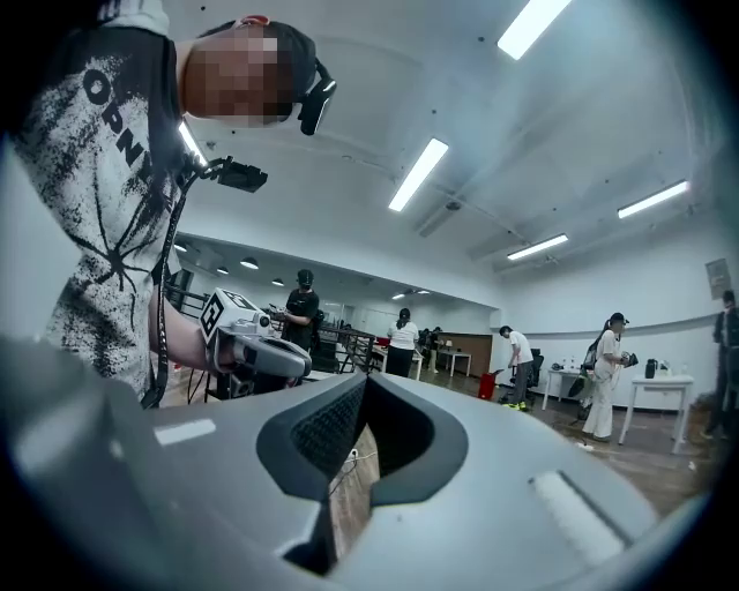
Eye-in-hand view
Please identify which of point (507,163) and point (351,207) is nearest the camera. Answer: Point (507,163).
what is distance between point (385,312) and point (268,169)
Measure in meters. Answer: About 4.6 meters.
Point (385,312) vs point (239,151), which is nearer the lens? Answer: Point (239,151).
Order point (268,169) and point (298,146) by distance to the camera: which is closest? Answer: Point (298,146).
